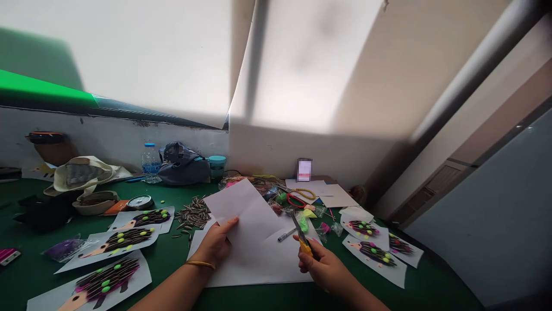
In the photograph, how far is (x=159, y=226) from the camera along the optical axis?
414 millimetres

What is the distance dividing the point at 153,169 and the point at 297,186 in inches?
26.42

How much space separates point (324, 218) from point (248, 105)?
67.7 centimetres

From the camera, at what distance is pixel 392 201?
2.627 feet

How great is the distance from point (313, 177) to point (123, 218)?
0.813 m

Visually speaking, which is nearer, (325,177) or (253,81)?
(253,81)

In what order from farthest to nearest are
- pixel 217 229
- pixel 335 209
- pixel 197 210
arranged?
1. pixel 335 209
2. pixel 197 210
3. pixel 217 229

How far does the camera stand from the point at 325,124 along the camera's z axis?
26.46 inches

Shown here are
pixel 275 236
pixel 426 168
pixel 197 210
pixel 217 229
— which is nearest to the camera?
pixel 217 229

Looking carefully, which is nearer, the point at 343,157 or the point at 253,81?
the point at 253,81

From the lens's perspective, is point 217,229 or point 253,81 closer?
point 217,229

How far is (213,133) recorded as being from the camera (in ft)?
2.066

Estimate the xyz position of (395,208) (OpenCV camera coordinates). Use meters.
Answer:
(0.693, 0.371, 0.765)

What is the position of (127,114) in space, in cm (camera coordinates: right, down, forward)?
(-58.1, -23.4, 55.9)

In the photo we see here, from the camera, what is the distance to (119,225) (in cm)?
40.1

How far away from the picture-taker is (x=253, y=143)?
67.4cm

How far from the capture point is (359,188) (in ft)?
3.127

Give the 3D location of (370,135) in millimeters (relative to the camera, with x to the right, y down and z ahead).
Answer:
(538, -159, 735)

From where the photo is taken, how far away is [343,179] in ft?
2.866

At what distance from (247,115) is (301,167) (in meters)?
0.456

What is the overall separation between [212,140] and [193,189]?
0.307 m

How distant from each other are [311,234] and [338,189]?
354mm

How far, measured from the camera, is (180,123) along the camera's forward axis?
0.586m
